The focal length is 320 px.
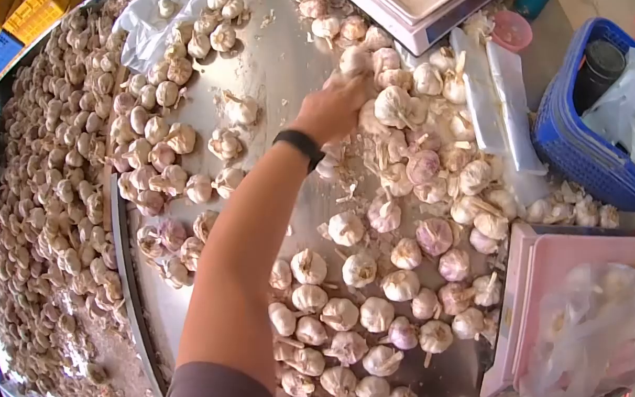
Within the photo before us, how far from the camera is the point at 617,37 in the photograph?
29.1 cm

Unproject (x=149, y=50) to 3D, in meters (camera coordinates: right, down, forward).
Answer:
(-0.386, -0.291, 0.576)

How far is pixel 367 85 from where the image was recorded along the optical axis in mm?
513

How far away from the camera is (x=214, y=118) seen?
0.58 m

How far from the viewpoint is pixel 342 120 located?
459 mm

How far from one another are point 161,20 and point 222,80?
276 millimetres

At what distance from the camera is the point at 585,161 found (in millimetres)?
352

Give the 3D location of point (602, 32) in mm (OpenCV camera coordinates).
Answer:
(434, -261, 305)

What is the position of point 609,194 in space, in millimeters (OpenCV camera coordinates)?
(480, 8, 375)

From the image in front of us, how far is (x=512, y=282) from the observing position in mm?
394

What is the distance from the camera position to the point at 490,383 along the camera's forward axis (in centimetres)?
40.5

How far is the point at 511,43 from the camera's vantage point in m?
0.49

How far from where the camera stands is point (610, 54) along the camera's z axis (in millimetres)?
270
